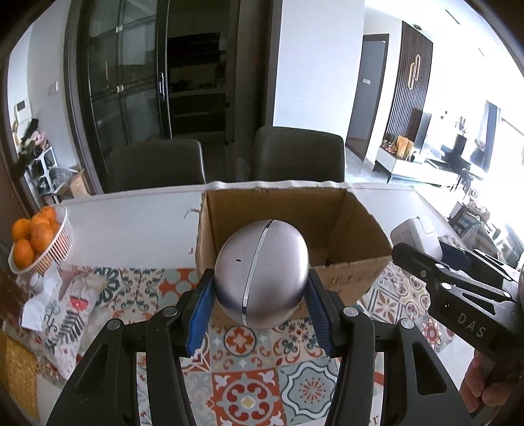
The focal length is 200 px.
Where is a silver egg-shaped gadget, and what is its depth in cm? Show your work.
Position in the image: (262, 263)
Endpoints: (214, 274), (307, 274)
Span in pixels = 307 - 214 = 93 px
True span ≈ 5.0 cm
Distance from the camera = focal length * true span / span in pixels = 200 * 5.0 / 93 = 10.8 cm
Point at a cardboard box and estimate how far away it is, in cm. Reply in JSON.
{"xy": [344, 238], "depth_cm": 33.0}
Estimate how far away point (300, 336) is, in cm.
27.4
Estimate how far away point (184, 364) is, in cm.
22.6
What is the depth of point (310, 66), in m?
0.983
